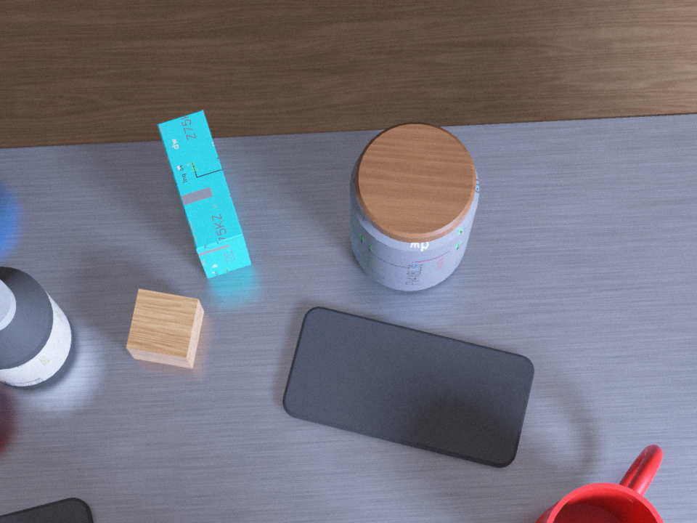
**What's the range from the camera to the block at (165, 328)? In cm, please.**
95.5 centimetres

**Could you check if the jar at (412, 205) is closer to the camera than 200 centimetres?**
Yes

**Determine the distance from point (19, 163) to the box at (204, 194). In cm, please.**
15.3 centimetres

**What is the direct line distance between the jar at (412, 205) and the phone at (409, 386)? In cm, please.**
14.4 centimetres

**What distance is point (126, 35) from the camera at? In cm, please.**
171.7 centimetres

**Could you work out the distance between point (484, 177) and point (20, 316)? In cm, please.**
31.0 centimetres

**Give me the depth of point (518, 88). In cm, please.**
170.0 centimetres

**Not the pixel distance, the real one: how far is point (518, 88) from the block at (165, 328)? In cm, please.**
83.1 centimetres

